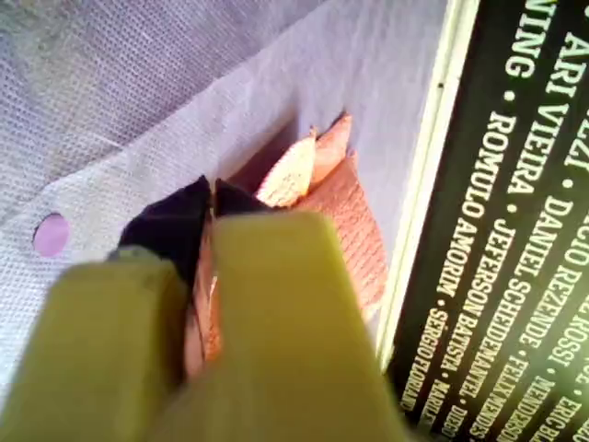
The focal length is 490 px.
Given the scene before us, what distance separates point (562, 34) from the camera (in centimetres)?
44.6

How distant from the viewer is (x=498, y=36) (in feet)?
1.56

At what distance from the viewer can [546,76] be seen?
47.4cm
